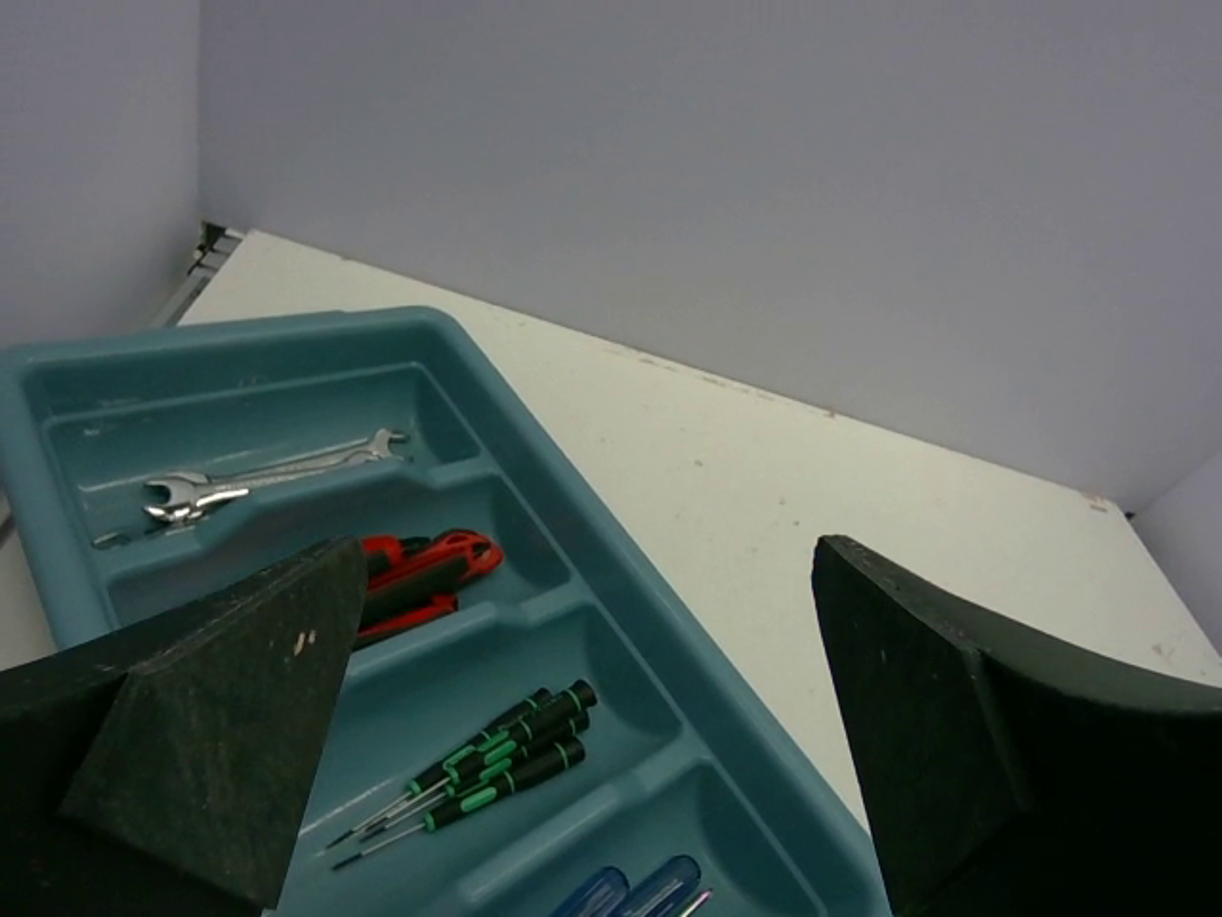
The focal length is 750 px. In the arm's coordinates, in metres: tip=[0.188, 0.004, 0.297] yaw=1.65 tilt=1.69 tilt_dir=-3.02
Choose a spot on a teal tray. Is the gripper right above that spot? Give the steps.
Teal tray: pixel (230, 365)
Spot straight below the gripper: below the image
Error right in the image: about -0.169 m
Error up in the image: about 0.295 m
Image right, in the arm's axes = (cos(yaw), sin(yaw)) = (cos(1.65), sin(1.65)) = (-0.079, 0.997)
Image up, in the arm's axes = (-sin(yaw), cos(yaw)) = (-0.997, -0.079)
Move = error right * image right + error up * image up = -0.169 * (-0.079, 0.997) + 0.295 * (-0.997, -0.079) = (-0.281, -0.192) m
New position = tip + move = (0.188, 0.004) + (-0.281, -0.192) = (-0.093, -0.188) m
Length of the move = sqrt((-0.281)^2 + (-0.192)^2) = 0.340 m
Lined up (within 0.02 m)? 0.340 >= 0.02, so no
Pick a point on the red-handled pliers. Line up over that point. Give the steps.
Red-handled pliers: pixel (424, 560)
Spot straight below the gripper: below the image
Error right in the image: about -0.019 m
Error up in the image: about 0.202 m
Image right, in the arm's axes = (cos(yaw), sin(yaw)) = (cos(1.65), sin(1.65)) = (-0.079, 0.997)
Image up, in the arm's axes = (-sin(yaw), cos(yaw)) = (-0.997, -0.079)
Move = error right * image right + error up * image up = -0.019 * (-0.079, 0.997) + 0.202 * (-0.997, -0.079) = (-0.200, -0.035) m
New position = tip + move = (0.188, 0.004) + (-0.200, -0.035) = (-0.012, -0.031) m
Length of the move = sqrt((-0.200)^2 + (-0.035)^2) = 0.203 m
Lined up to begin with (within 0.02 m)? 0.203 >= 0.02, so no
